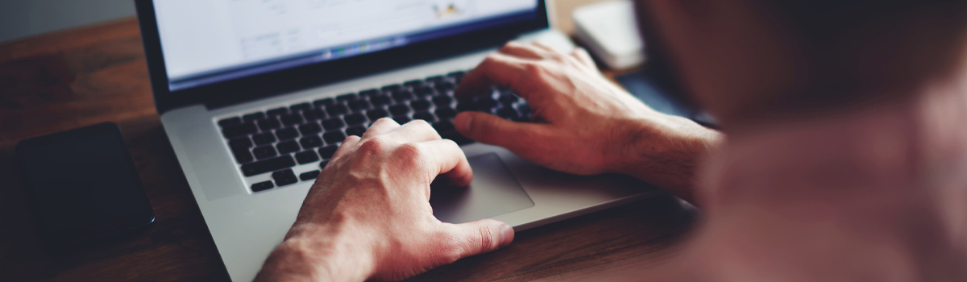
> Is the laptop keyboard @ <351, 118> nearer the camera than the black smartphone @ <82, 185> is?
No.
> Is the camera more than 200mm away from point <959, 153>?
Yes.
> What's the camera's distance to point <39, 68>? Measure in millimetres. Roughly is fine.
741mm.
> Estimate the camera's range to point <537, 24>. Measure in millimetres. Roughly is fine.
736mm.
